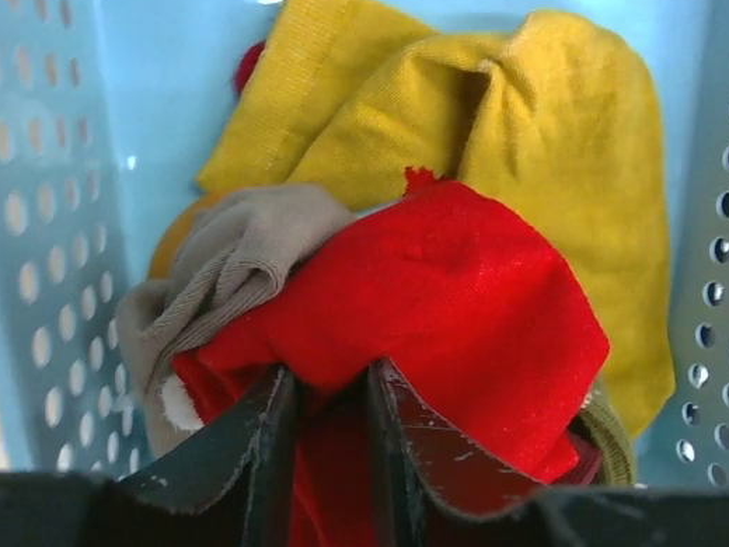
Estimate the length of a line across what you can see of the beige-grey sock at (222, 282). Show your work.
True size ≈ 7.1 cm
Endpoints: (138, 396), (294, 185)
Size in the image = sqrt((294 - 138)^2 + (396 - 185)^2) = 262 px
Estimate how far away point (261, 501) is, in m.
0.093
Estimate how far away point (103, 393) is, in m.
0.172
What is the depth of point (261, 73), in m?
0.173
